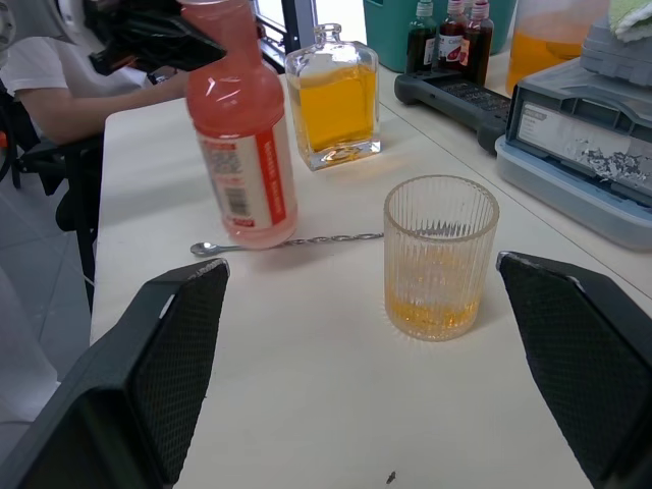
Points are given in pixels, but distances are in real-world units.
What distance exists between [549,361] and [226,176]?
8.95 inches

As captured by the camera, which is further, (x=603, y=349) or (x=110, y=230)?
(x=110, y=230)

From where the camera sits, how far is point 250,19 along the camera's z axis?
0.744 ft

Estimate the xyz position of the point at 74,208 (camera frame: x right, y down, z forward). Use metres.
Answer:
(-0.619, -0.083, 0.965)

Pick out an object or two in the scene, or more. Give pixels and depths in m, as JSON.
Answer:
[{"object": "square bottle", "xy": [334, 97], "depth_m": 0.416}]

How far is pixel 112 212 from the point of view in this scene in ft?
1.38

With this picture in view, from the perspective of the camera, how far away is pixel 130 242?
379 millimetres

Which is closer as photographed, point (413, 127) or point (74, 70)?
point (413, 127)

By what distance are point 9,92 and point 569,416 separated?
1.07 metres

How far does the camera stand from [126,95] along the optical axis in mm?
873

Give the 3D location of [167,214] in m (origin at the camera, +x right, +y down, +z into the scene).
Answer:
(-0.165, -0.029, 0.409)

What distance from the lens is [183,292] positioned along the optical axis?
0.236 feet

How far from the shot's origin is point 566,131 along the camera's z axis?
348 millimetres

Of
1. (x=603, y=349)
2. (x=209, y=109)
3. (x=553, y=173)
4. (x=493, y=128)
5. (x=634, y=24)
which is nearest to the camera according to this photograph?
(x=603, y=349)

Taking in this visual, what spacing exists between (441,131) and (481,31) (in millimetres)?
155

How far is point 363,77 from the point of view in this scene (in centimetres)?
41.3

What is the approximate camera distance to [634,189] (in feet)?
1.04

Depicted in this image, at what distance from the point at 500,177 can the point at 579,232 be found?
0.331 feet
